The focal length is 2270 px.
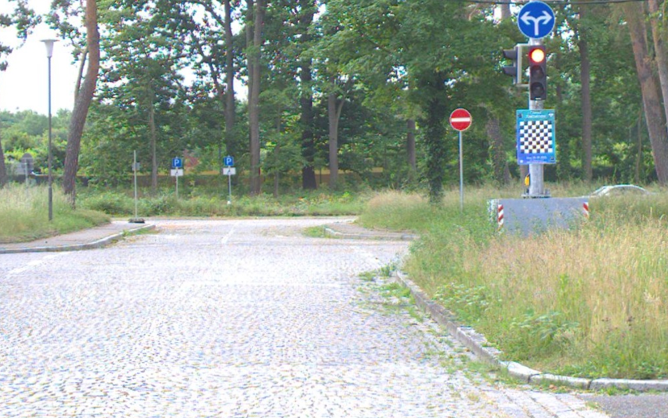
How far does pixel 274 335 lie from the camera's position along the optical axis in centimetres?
2184

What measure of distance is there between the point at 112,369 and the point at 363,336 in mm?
4708

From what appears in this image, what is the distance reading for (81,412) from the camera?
574 inches

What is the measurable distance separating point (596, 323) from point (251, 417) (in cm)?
572

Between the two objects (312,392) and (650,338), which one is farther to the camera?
(650,338)

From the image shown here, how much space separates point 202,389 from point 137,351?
3.44 m

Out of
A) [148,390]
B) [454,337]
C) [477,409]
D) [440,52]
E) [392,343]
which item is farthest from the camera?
[440,52]

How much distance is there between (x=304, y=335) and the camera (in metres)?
21.9

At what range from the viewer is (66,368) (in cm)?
1784

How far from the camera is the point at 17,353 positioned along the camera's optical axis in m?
19.7

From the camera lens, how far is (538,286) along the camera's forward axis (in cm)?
2032

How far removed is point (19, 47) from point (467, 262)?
43.5m

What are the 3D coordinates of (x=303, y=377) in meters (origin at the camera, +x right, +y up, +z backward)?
(-0.23, -1.25, -16.90)

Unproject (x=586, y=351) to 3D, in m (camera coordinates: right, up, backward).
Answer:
(2.04, -1.15, -18.43)

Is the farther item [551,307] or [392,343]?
[392,343]

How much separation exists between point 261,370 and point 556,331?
2552mm

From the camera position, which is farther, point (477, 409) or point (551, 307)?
point (551, 307)

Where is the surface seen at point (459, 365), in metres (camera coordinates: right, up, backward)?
(1.06, -1.31, -19.17)

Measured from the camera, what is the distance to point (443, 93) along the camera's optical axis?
65.5 metres

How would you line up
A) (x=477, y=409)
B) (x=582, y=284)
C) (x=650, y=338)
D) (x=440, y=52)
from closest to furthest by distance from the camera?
(x=477, y=409), (x=650, y=338), (x=582, y=284), (x=440, y=52)

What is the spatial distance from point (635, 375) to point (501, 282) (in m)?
8.00

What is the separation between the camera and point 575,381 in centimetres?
1712

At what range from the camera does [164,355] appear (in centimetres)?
1914
